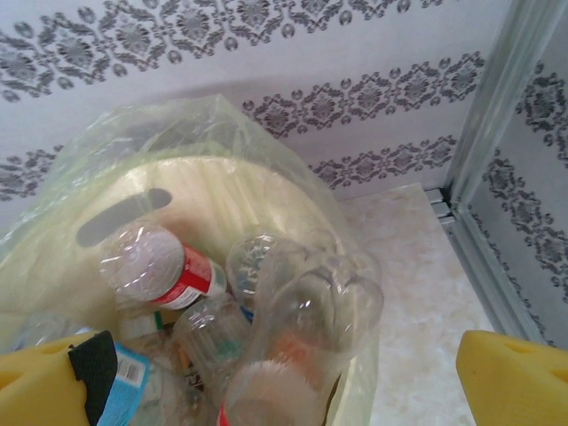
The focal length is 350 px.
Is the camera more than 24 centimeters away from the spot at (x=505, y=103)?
Yes.

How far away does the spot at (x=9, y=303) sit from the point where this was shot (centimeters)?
Close to 25.3 centimeters.

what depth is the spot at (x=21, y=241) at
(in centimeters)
Approximately 25.6 centimeters.

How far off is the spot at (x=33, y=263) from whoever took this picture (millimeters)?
About 266 millimeters from the camera.

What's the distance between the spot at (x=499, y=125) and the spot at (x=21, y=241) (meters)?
They're about 0.546 meters apart.

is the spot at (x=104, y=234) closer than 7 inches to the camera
No.

